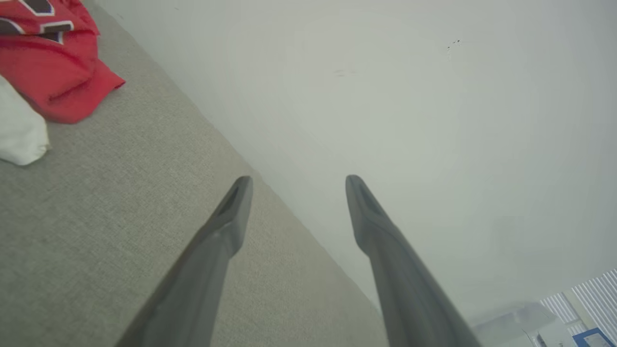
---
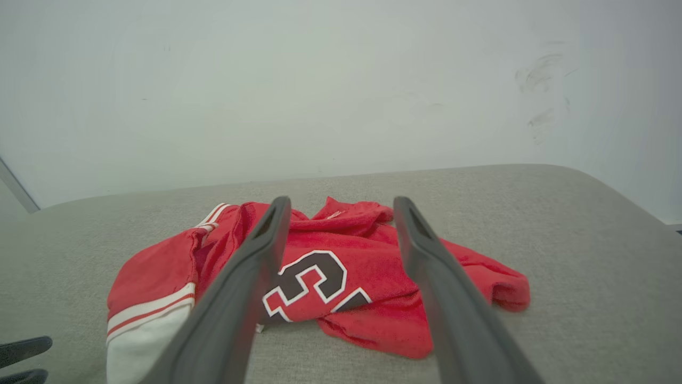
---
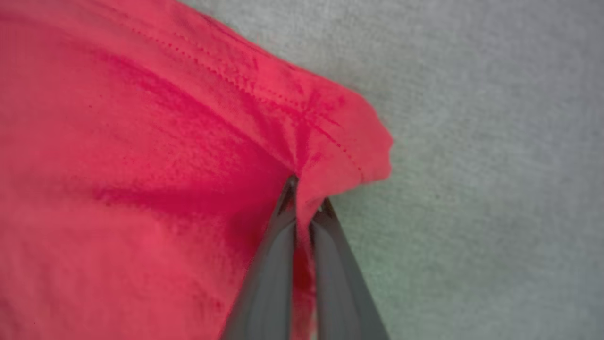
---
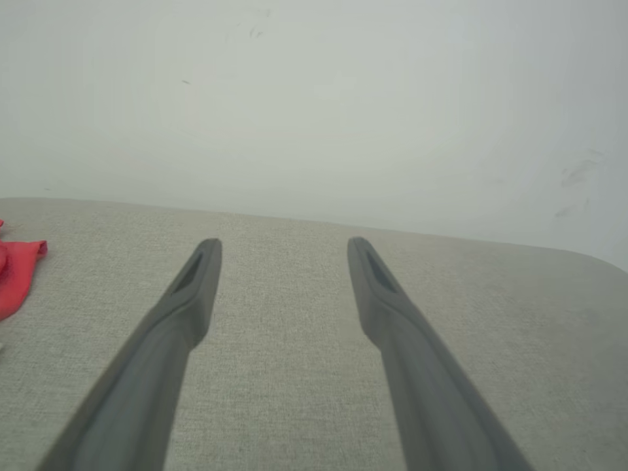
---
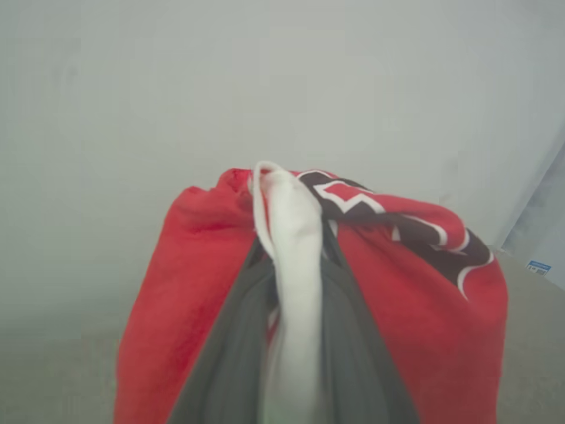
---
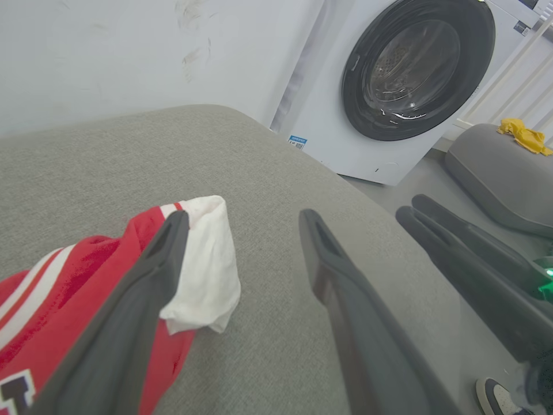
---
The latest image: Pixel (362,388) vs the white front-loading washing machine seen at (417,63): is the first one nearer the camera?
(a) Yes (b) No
a
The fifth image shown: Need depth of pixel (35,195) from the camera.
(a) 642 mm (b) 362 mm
b
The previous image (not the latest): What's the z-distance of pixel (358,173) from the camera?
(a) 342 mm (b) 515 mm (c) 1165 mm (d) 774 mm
b
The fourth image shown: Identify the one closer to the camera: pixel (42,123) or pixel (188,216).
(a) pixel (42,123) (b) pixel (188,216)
b
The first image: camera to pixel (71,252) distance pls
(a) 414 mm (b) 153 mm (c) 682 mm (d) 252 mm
b
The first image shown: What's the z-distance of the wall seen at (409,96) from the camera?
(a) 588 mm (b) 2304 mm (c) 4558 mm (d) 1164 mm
a
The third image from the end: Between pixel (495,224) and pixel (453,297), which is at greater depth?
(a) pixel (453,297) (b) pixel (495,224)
b
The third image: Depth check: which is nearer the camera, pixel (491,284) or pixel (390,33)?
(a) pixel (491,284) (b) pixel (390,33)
b
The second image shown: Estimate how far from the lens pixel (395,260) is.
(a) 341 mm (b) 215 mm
b
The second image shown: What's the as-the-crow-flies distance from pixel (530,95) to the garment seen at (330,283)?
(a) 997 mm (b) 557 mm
b
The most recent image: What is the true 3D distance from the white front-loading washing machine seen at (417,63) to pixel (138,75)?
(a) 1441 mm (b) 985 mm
b
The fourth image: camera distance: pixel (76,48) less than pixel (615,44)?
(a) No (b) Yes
b
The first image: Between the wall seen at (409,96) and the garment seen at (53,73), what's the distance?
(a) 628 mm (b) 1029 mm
a
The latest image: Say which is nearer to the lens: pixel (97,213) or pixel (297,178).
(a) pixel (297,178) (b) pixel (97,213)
b
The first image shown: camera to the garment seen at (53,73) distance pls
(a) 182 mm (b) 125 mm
a
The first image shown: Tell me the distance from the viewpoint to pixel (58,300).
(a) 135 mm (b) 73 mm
a
